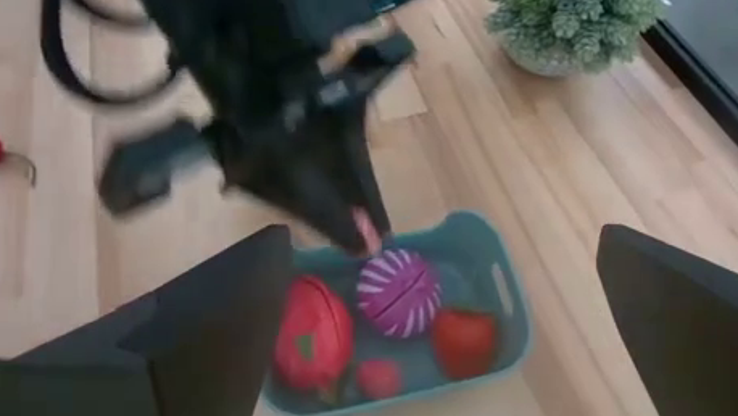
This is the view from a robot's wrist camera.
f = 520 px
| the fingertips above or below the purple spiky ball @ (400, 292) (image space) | above |
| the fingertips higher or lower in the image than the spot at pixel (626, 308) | higher |
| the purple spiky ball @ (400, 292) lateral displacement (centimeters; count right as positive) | -1.3 |
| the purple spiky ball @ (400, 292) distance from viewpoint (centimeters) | 31.7 |
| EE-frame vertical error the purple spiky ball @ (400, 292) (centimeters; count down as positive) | 13.6 |
